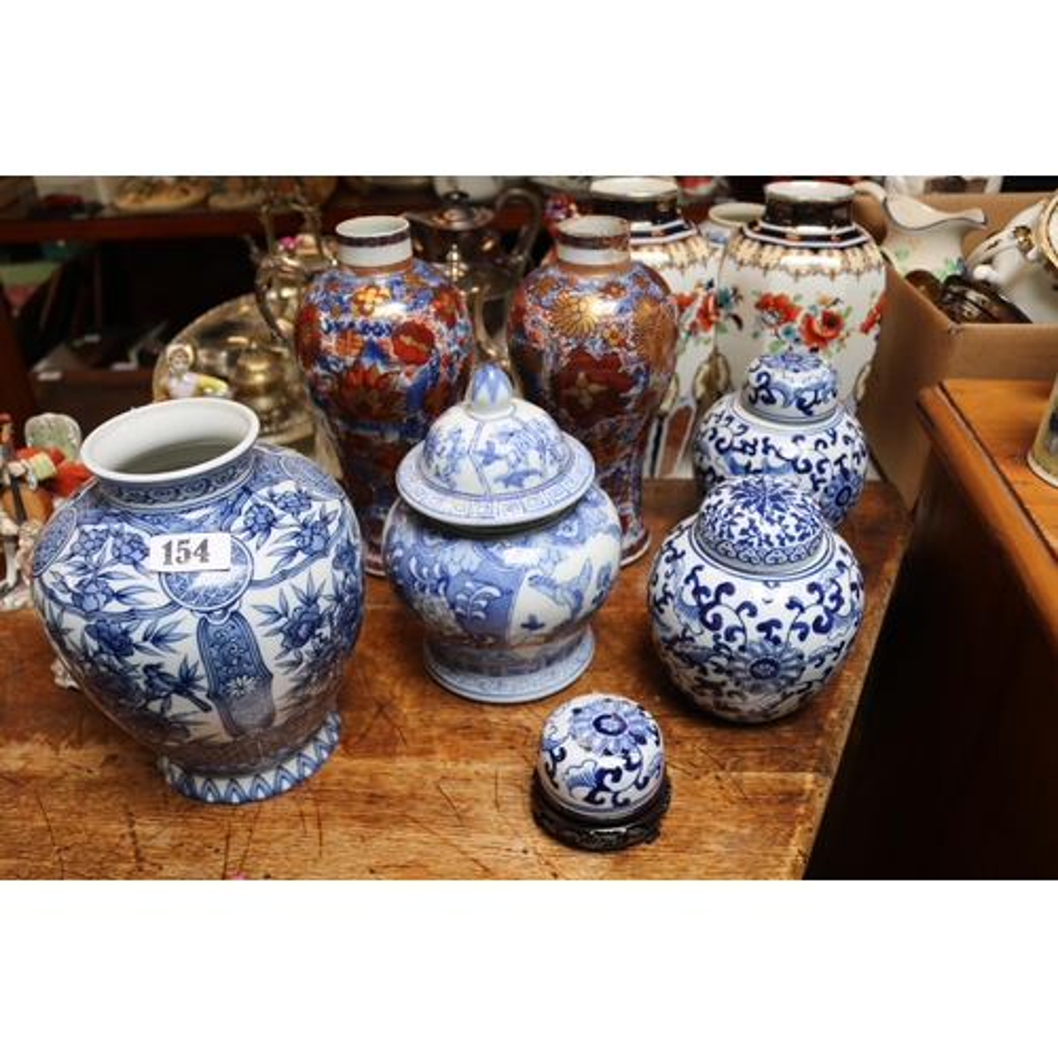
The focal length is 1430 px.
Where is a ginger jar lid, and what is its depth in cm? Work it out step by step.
Location: (494, 460)
Endpoints: (398, 466), (591, 455)
Apparent span = √((591 − 398)² + (466 − 455)²) = 193 px
True span ≈ 12.4 cm
Distance from the camera = focal length × true span / apparent span = 1430 × 12.4 / 193 = 91.9 cm
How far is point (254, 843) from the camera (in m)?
0.910
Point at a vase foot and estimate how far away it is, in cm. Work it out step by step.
Location: (261, 775)
Endpoints: (176, 790), (337, 743)
Apparent span = √((337 − 176)² + (790 − 743)²) = 168 px
True span ≈ 11.0 cm
Distance from the camera = focal length × true span / apparent span = 1430 × 11.0 / 168 = 93.6 cm
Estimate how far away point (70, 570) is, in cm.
82.2
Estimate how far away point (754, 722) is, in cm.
97.7
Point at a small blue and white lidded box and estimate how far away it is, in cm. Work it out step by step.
Location: (602, 773)
Endpoints: (597, 692), (602, 851)
Apparent span = √((602 − 597)² + (851 − 692)²) = 159 px
True span ≈ 9.9 cm
Distance from the camera = focal length × true span / apparent span = 1430 × 9.9 / 159 = 89.0 cm
